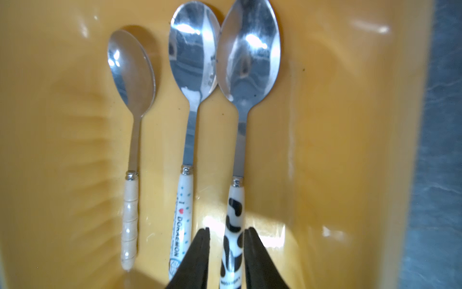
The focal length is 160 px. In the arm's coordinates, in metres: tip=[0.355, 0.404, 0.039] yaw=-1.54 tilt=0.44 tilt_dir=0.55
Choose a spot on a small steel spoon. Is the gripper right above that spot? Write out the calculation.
Small steel spoon: pixel (195, 25)
Where the gripper would land: (231, 226)
Offset right in the image: about -0.020 m
Offset up in the image: about 0.114 m
Image right, in the arm's axes = (cos(yaw), sin(yaw)) = (cos(-1.54), sin(-1.54)) = (0.031, -1.000)
Image up, in the arm's axes = (-sin(yaw), cos(yaw)) = (1.000, 0.031)
Move = offset right * image right + offset up * image up = -0.020 * (0.031, -1.000) + 0.114 * (1.000, 0.031) = (0.113, 0.024) m
Goal = tip + move = (0.355, 0.404) + (0.113, 0.024) = (0.468, 0.428) m
Distance to move = sqrt(0.113^2 + 0.024^2) = 0.116 m
Lined up (within 0.02 m)? 0.116 >= 0.02, so no
